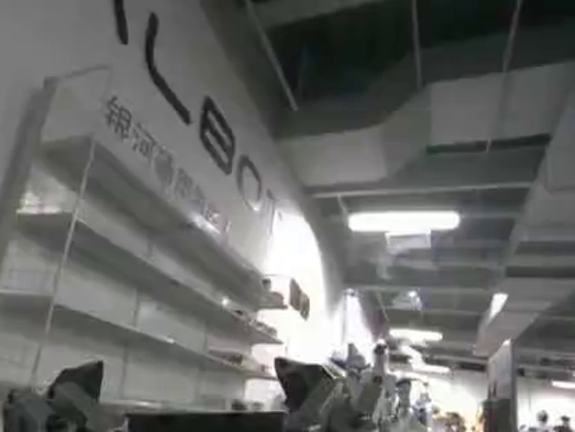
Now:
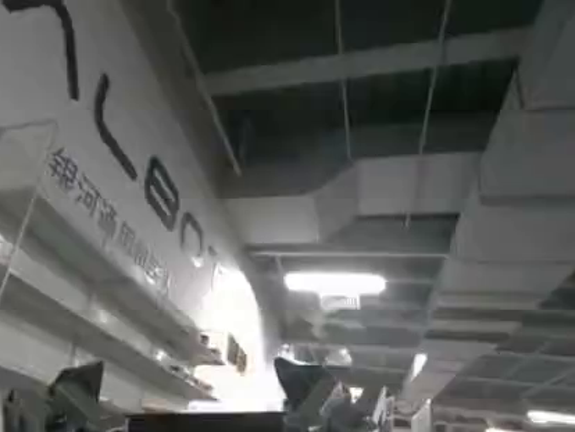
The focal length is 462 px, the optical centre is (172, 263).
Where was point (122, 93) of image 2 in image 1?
[172, 31]
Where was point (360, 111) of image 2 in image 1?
[432, 29]
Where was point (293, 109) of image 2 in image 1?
[356, 34]
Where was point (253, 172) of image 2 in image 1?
[312, 109]
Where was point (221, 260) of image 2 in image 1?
[280, 203]
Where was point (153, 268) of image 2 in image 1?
[212, 214]
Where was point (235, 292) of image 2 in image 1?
[295, 236]
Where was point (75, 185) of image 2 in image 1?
[130, 133]
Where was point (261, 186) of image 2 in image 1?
[322, 123]
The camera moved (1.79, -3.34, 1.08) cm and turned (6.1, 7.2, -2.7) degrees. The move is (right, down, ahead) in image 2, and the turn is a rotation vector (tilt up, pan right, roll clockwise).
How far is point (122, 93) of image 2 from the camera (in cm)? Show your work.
Same point in image 1: (172, 31)
Lens distortion: small
With the camera's turn undone = (172, 31) rotated by (-6.1, -7.2, 2.7) degrees = (124, 87)
Parallax in y = 87 - 93 = -6 px, too small to triangulate
Depth by eye: about 311.1 cm
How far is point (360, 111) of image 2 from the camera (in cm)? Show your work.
Same point in image 1: (432, 29)
Lens distortion: small
With the camera's turn undone = (432, 29) rotated by (-6.1, -7.2, 2.7) degrees = (359, 109)
Parallax in y = 109 - 111 = -2 px, too small to triangulate
Depth by eye: about 465.3 cm
